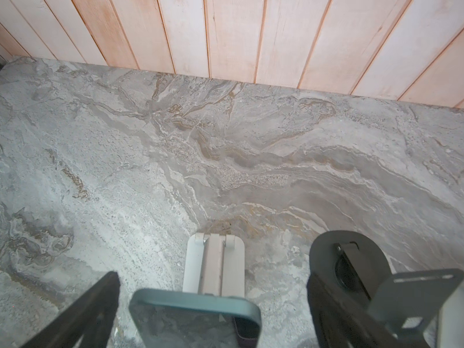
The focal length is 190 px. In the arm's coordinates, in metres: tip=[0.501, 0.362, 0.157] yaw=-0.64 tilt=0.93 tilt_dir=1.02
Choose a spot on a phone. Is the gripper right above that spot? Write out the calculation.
Phone: pixel (178, 319)
Where the gripper would land: (222, 277)
Offset right in the image ≈ -0.019 m
Offset up in the image ≈ -0.018 m
Image right, in the arm's axes = (cos(yaw), sin(yaw)) = (cos(-0.64), sin(-0.64)) = (0.802, -0.597)
Image up, in the arm's axes = (-sin(yaw), cos(yaw)) = (0.597, 0.802)
Move = offset right × image right + offset up × image up = -0.019 × (0.802, -0.597) + (-0.018) × (0.597, 0.802) = (-0.026, -0.003) m
Goal = tip + move = (0.501, 0.362) + (-0.026, -0.003) = (0.475, 0.359) m
Length of the move = √((-0.026)² + (-0.003)²) = 0.026 m
Lined up (within 0.02 m)? 0.026 ≥ 0.02, so no
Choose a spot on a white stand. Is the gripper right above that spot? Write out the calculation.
White stand: pixel (215, 254)
Where the gripper would land: (222, 277)
Offset right in the image ≈ -0.008 m
Offset up in the image ≈ 0.019 m
Image right, in the arm's axes = (cos(yaw), sin(yaw)) = (cos(-0.64), sin(-0.64)) = (0.802, -0.597)
Image up, in the arm's axes = (-sin(yaw), cos(yaw)) = (0.597, 0.802)
Move = offset right × image right + offset up × image up = -0.008 × (0.802, -0.597) + 0.019 × (0.597, 0.802) = (0.005, 0.020) m
Goal = tip + move = (0.501, 0.362) + (0.005, 0.020) = (0.506, 0.382) m
Length of the move = √(0.005² + 0.020²) = 0.021 m
Lined up (within 0.02 m)? 0.021 ≥ 0.02, so no
